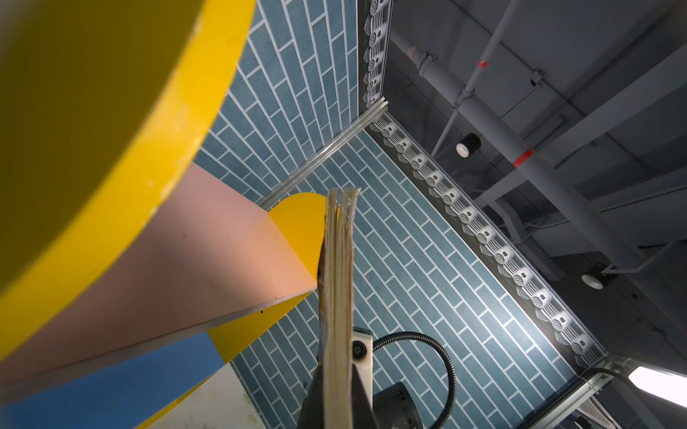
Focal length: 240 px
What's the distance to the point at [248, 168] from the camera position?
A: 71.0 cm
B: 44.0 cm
A
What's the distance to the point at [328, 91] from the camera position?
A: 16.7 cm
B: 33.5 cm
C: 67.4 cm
C
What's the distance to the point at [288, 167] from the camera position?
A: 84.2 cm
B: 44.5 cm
A
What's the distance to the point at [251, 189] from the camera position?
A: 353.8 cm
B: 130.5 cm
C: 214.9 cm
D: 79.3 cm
D
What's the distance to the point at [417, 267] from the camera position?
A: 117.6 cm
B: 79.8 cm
B
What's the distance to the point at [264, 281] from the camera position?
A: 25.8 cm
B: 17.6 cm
A
